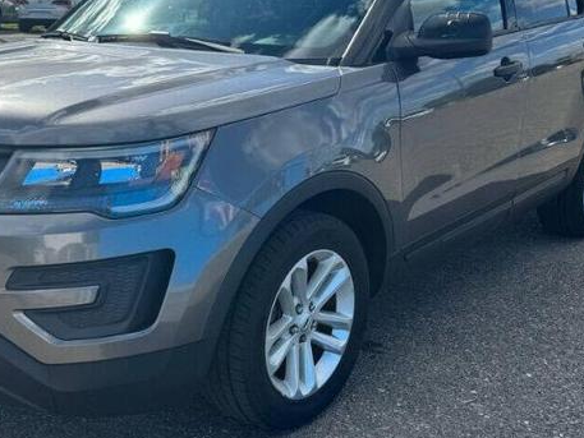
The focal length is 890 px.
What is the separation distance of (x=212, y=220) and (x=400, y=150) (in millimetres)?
1087

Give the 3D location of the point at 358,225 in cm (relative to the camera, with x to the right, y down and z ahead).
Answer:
(26, 3, 347)

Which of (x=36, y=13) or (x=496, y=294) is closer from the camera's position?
(x=496, y=294)

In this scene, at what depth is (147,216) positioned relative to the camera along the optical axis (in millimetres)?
2545

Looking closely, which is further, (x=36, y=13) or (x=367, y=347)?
(x=36, y=13)

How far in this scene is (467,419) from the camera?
131 inches

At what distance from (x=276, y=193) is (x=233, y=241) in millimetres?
251

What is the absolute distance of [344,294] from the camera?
3.33m

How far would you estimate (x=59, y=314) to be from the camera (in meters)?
2.54

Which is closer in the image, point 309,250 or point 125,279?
point 125,279

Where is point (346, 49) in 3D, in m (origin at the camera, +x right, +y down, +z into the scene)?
(0.21, -0.64, 3.35)

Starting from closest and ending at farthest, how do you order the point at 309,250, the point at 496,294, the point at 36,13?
the point at 309,250, the point at 496,294, the point at 36,13

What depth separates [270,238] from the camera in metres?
2.91

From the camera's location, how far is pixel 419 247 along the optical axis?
376 cm

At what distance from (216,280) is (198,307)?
97 millimetres

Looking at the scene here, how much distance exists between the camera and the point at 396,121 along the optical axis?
11.2ft

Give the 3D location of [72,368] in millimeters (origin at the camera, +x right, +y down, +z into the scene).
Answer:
(-638, 434, 2549)

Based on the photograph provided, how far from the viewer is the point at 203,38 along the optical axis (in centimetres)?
362

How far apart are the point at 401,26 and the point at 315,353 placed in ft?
4.31

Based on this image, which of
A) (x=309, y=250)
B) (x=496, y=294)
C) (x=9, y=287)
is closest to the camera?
(x=9, y=287)

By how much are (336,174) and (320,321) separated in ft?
1.83

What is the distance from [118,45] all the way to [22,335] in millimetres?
1605

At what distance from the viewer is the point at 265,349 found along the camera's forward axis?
2925mm
